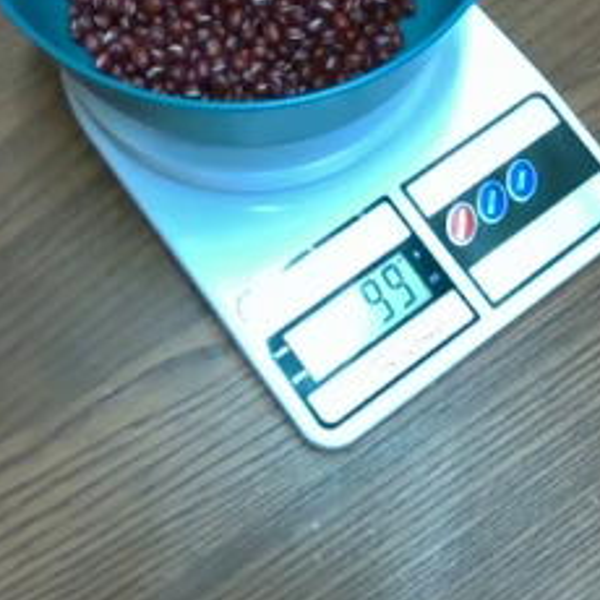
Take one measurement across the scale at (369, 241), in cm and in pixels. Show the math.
True size ≈ 15.1 cm
Edges: (188, 275), (507, 40)
Size in the image = sqrt((507 - 188)^2 + (275 - 40)^2) = 396 px
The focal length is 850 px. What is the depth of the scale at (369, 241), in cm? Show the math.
Distance from the camera = focal length * true size / size in the image = 850 * 15.1 / 396 = 32.4 cm
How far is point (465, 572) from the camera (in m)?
0.288
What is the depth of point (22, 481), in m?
0.294
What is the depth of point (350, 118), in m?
0.279
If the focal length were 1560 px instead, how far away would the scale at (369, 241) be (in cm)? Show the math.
Distance from the camera = focal length * true size / size in the image = 1560 * 15.1 / 396 = 59.5 cm
